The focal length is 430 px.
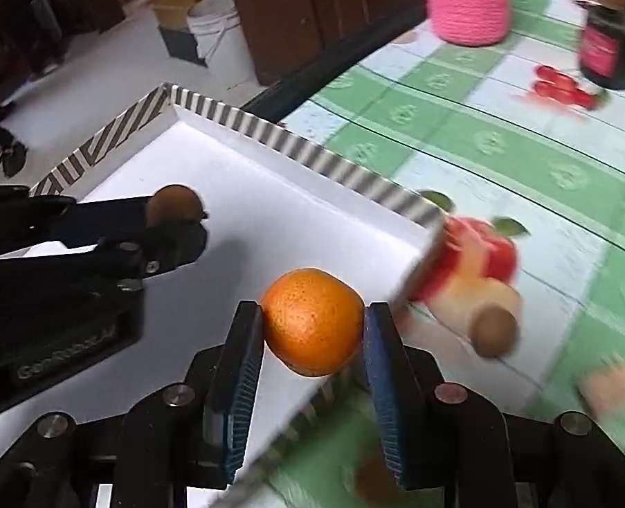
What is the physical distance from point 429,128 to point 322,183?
9.8 cm

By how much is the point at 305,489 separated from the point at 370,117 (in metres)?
0.243

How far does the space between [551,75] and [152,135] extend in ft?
1.059

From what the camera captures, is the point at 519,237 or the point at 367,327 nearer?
the point at 367,327

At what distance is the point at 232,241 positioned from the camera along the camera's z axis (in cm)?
23.6

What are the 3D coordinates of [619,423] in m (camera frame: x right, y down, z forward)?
(0.135, 0.080, 0.143)

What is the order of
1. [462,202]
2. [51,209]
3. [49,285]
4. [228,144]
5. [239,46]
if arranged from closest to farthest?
[49,285] < [51,209] < [462,202] < [228,144] < [239,46]

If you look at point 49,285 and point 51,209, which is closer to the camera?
point 49,285

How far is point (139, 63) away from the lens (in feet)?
7.269

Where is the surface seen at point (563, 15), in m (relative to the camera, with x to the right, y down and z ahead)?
(0.267, -0.241, 0.339)

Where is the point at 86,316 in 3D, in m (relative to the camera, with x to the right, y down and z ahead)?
(-0.057, 0.017, 0.097)

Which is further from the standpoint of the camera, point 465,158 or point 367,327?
point 465,158

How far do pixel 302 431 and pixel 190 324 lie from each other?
0.079m

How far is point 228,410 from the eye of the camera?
0.079 m

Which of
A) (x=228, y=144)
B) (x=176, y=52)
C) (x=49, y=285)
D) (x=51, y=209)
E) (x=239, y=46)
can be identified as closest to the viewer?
(x=49, y=285)

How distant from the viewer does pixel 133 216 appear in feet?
0.585

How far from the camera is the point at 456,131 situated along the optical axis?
268 mm

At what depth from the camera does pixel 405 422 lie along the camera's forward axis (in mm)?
77

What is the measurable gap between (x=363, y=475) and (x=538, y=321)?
0.349ft

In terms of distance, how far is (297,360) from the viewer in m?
0.120

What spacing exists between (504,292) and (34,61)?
3823 millimetres

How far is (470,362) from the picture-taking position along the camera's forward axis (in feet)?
0.589

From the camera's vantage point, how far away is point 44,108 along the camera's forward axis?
86.70 inches
